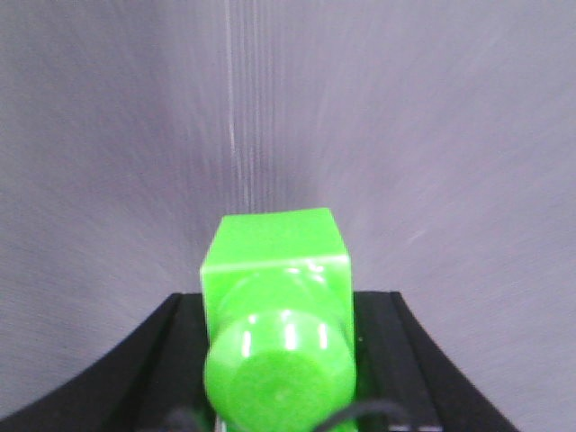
[request] How far from the camera would you say the conveyor at x=404, y=134 is? In m, please.
[reply] 0.178
[request] Depth to the green block at x=274, y=260, please. In m, please.
[reply] 0.092
[request] Estimate the distance between the camera and the surface at x=195, y=79. In m, please.
[reply] 0.175
[request] Camera distance of the surface at x=372, y=383? In m, please.
[reply] 0.079
[request] How do the surface at x=292, y=194 and the surface at x=156, y=359 compare, which is closer to the camera?
[reply] surface at x=156, y=359
